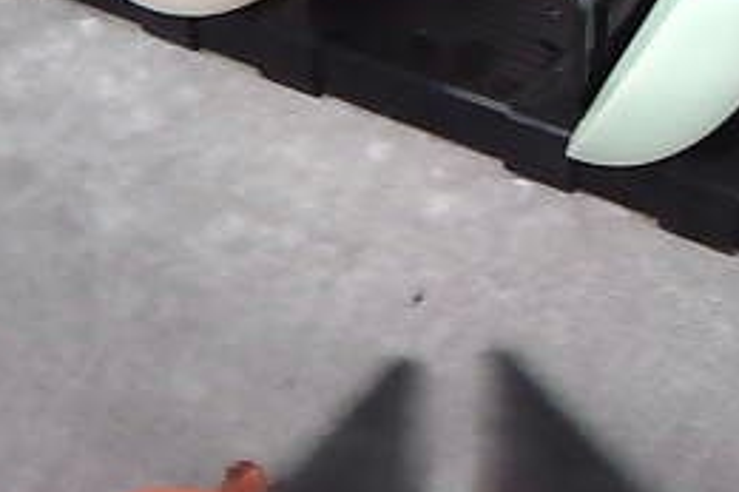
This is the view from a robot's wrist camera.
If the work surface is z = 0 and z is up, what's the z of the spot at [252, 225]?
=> 0.0cm
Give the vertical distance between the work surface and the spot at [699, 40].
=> 11.8cm
